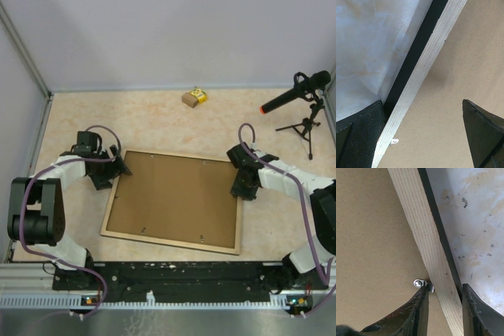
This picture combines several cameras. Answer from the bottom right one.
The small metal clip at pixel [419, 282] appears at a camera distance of 15.6 centimetres.
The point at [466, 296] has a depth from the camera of 11.0 centimetres.
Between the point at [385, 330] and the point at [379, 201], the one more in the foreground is the point at [385, 330].
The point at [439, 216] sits 13.6 centimetres from the camera.
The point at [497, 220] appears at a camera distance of 12.6 centimetres.
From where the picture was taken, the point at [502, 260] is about 13.8 centimetres away.
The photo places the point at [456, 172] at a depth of 11.8 centimetres.
